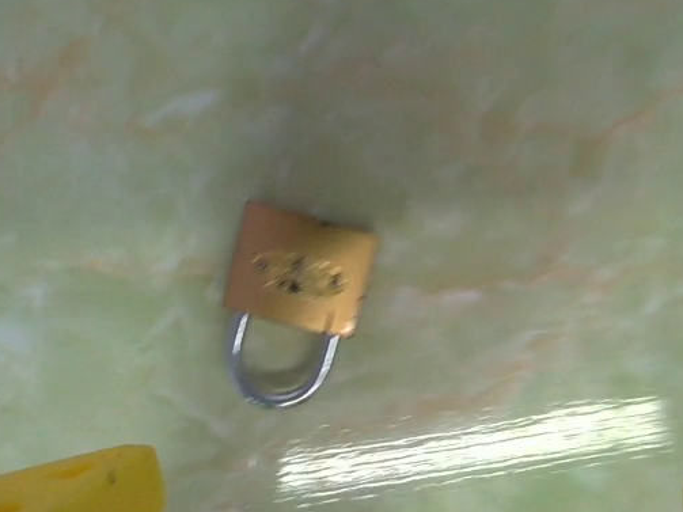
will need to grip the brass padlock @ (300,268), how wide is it around 4.6 centimetres
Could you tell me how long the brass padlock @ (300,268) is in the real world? around 7.3 centimetres
